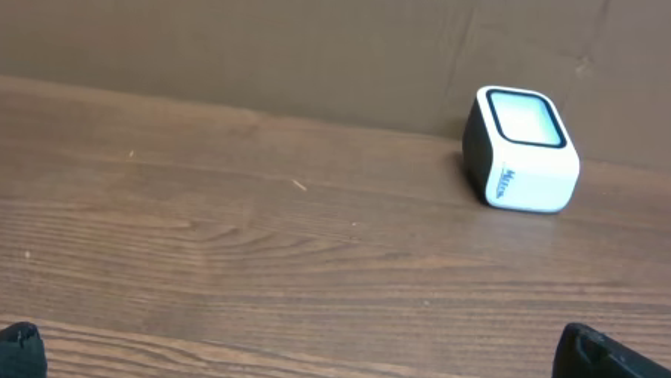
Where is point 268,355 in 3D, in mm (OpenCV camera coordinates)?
(-42, 102, 296)

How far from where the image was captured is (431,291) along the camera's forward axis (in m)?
0.38

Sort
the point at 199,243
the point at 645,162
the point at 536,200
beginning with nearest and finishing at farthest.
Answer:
the point at 199,243
the point at 536,200
the point at 645,162

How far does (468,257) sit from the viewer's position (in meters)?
0.42

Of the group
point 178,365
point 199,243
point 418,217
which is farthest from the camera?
point 418,217

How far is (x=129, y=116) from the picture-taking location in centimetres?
53.8

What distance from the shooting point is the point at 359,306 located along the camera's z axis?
0.35m

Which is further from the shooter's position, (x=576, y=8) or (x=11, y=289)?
(x=576, y=8)

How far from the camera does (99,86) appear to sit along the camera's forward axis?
2.001 ft

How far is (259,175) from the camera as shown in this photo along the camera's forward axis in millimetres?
478

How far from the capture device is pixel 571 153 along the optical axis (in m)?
0.49

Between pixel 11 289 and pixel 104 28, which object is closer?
pixel 11 289

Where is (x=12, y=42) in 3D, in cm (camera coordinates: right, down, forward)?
(-41.7, -19.0, 57.9)

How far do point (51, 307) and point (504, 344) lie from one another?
0.30 meters

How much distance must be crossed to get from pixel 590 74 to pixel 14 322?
0.64 meters

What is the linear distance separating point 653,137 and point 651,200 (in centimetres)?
11.4

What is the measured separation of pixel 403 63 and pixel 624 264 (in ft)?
1.04

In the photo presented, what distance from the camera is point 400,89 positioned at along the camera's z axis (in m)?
0.61

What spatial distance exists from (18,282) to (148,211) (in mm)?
115

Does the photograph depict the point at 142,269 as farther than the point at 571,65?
No

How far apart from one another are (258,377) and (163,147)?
0.29 meters

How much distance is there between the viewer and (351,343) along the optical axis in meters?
0.32

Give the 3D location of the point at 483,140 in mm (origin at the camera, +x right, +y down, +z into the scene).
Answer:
(151, -51, 512)
